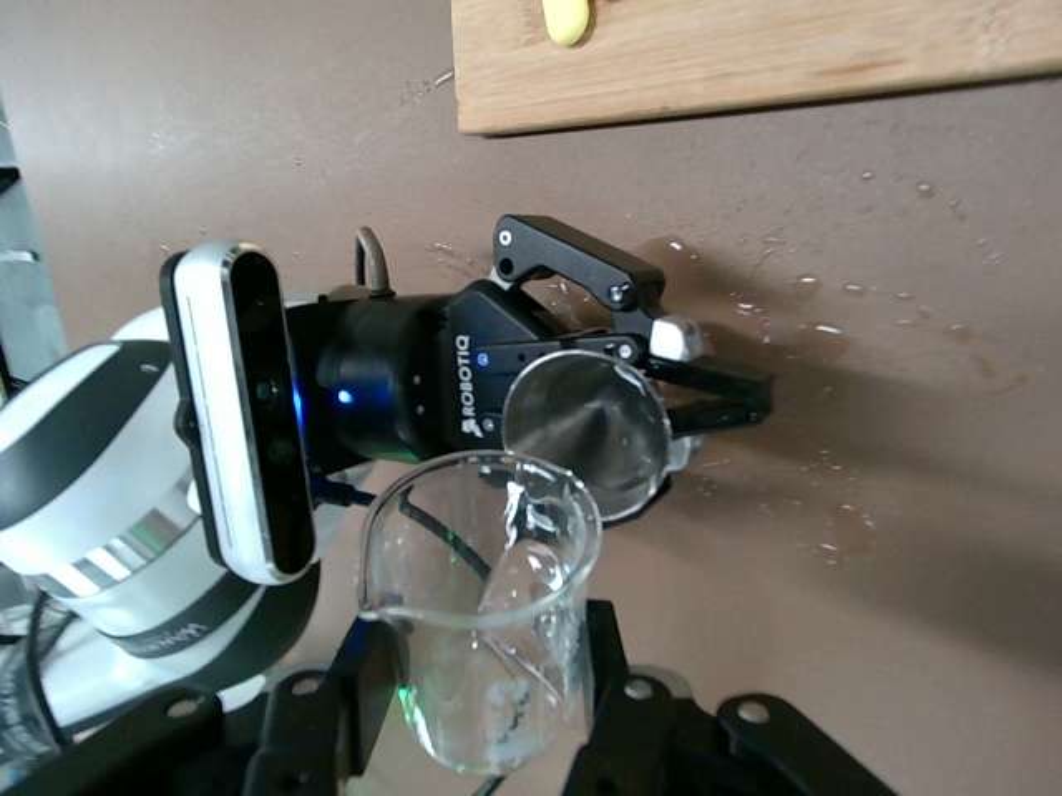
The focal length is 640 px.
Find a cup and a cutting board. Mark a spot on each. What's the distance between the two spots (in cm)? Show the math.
Cup: at (482, 539), depth ≈ 15.2 cm
Cutting board: at (654, 58), depth ≈ 26.1 cm
Difference across the image ≈ 18.3 cm
Depth difference = 26.1 - 15.2 = 10.9 cm
Total distance = sqrt(difference across the image^2 + depth difference^2) = sqrt(18.3^2 + 10.9^2) = 21.3 cm
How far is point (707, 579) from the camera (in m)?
0.326
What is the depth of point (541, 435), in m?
0.195
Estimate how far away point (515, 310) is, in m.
0.203
